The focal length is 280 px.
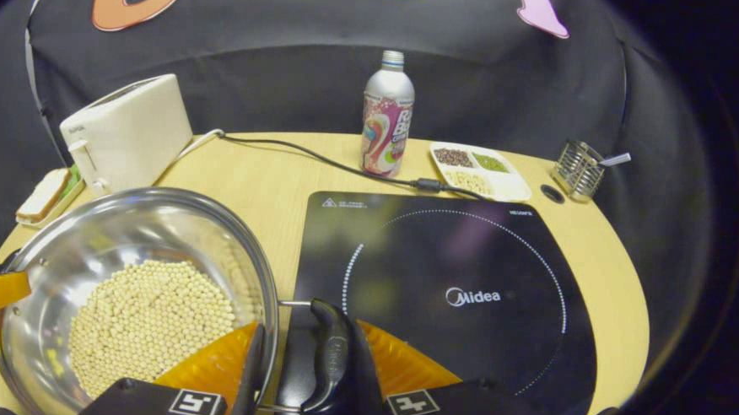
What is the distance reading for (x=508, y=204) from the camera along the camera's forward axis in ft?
0.992

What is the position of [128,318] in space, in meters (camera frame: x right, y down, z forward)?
(-0.193, 0.106, 0.140)

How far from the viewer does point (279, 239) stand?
270 mm

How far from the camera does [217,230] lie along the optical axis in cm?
18.3

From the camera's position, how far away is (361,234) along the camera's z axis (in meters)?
0.239

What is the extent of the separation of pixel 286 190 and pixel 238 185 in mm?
71

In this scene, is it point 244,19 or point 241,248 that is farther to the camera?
point 244,19

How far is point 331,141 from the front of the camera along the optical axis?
1.577 feet

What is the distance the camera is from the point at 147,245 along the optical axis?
0.617 ft

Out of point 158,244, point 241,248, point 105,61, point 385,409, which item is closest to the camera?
point 385,409

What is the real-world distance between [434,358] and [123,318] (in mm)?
248

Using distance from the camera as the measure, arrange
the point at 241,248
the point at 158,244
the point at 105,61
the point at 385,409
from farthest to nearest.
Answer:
1. the point at 105,61
2. the point at 158,244
3. the point at 241,248
4. the point at 385,409

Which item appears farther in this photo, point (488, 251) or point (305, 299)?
point (488, 251)

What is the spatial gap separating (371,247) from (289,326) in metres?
0.100

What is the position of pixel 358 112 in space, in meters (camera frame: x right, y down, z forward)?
(-0.017, -0.255, 0.613)

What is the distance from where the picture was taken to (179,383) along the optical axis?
59 millimetres

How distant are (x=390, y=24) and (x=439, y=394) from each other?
66.9 cm

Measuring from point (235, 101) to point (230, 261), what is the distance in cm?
51.8

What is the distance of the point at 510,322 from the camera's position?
0.583 ft

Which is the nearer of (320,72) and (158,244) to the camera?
(158,244)

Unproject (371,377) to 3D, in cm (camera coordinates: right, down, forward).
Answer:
(0.5, 7.1, 8.4)

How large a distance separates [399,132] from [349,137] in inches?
6.65

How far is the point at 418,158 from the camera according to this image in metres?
0.463
